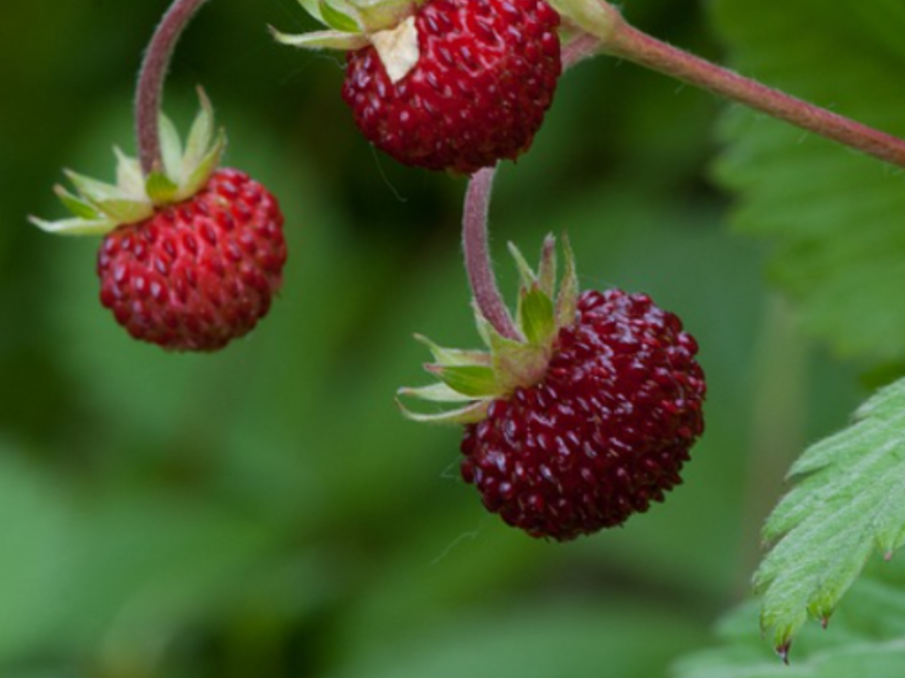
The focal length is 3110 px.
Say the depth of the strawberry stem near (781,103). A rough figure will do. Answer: 14 centimeters.
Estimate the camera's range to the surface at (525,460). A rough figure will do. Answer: 15 centimeters.
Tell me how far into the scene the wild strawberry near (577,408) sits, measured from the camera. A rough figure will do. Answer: 14 centimeters.
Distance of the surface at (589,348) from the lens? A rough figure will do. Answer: 15 centimeters.
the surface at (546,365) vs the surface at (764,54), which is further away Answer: The surface at (764,54).
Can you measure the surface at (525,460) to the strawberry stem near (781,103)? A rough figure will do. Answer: 2 centimeters.
